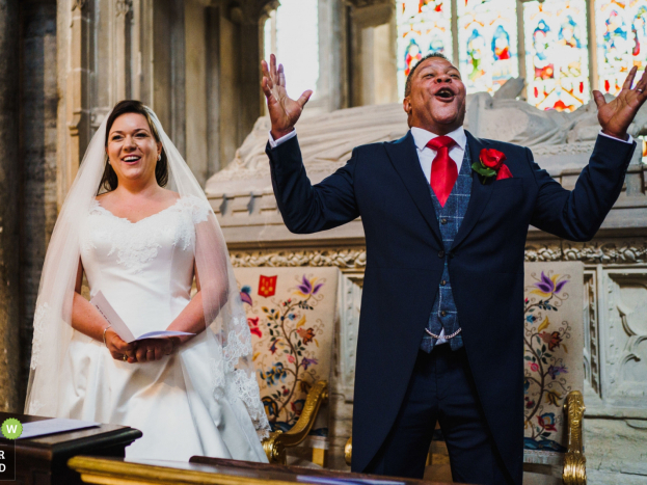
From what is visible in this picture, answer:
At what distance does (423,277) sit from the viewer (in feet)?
4.85

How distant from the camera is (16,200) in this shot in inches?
164

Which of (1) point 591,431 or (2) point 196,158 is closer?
(1) point 591,431

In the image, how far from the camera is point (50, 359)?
1999 mm

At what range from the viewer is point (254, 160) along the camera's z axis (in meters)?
3.98

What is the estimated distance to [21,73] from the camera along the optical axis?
431 cm

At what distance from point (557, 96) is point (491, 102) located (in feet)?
10.3

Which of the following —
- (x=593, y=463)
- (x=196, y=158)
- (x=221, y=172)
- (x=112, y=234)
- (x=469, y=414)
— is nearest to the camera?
(x=469, y=414)

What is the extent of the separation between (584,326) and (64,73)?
3.62 metres

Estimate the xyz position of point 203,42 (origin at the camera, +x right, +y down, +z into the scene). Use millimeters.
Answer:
(-1115, -1855, 5597)

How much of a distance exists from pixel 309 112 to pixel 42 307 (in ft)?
11.9

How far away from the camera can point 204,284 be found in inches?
78.9

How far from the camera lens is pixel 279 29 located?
623 cm

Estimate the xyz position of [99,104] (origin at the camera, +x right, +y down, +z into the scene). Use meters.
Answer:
(-1.53, -0.94, 4.11)

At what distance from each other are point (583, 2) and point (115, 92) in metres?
4.76

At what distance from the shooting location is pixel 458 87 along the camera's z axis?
1.61m

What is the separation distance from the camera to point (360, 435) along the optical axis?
1501 mm

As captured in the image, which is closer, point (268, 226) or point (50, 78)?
point (268, 226)

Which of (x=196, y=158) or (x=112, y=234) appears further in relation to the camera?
(x=196, y=158)

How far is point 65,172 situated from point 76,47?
862 mm

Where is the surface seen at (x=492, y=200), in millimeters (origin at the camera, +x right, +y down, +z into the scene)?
(419, -103, 1513)

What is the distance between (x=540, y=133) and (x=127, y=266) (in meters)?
2.30

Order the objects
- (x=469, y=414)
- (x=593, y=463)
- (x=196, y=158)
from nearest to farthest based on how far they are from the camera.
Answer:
(x=469, y=414) → (x=593, y=463) → (x=196, y=158)
